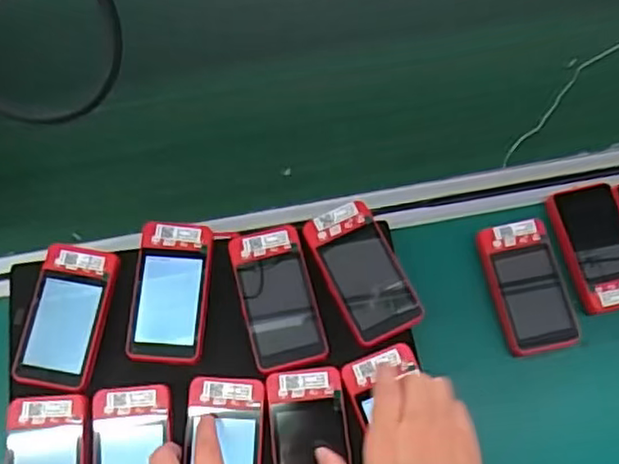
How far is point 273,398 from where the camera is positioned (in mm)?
533

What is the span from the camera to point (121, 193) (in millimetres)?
696

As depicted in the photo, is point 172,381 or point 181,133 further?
point 181,133

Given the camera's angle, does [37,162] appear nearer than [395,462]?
No

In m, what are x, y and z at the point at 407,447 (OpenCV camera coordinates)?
(0.065, 0.141, 0.432)

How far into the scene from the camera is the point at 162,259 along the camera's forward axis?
56.9 cm

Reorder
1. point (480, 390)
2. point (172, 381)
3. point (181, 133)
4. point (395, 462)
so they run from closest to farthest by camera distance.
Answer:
1. point (395, 462)
2. point (172, 381)
3. point (480, 390)
4. point (181, 133)

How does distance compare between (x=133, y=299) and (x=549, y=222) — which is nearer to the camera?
(x=133, y=299)

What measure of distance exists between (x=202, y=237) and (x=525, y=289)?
29.8 cm

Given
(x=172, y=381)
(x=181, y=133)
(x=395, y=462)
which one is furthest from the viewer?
(x=181, y=133)

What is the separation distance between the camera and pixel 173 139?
0.672 metres

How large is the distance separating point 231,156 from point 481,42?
29.3cm

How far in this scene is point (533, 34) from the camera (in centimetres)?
69.9

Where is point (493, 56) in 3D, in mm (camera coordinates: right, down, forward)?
(197, -187, 703)

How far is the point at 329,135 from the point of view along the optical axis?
0.690 meters

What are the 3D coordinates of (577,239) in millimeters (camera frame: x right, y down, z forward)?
(253, 7, 625)

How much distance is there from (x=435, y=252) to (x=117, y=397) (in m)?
0.311

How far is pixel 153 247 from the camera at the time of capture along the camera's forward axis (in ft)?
1.869

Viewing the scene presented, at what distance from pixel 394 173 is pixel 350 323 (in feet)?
0.681

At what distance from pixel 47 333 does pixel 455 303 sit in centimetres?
36.3

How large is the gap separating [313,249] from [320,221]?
2.6cm

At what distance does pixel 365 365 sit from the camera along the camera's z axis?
54.0cm

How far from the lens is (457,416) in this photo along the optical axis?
0.460 metres
